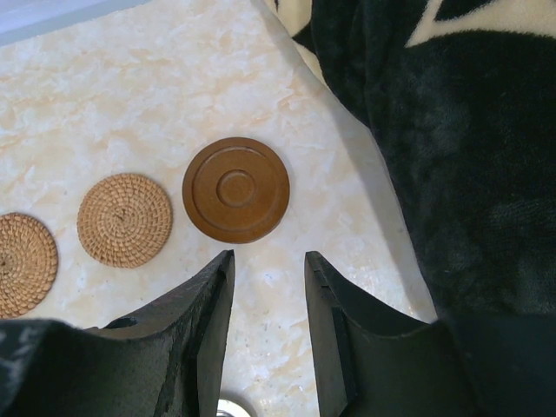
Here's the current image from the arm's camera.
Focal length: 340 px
How wide is the woven coaster at pixel [124, 217], so I know how far to open the claw? Round it.
Roughly 4 inches.

Grasp planning: width of the dark wooden coaster at pixel [236, 182]? Round it.
Roughly 4 inches.

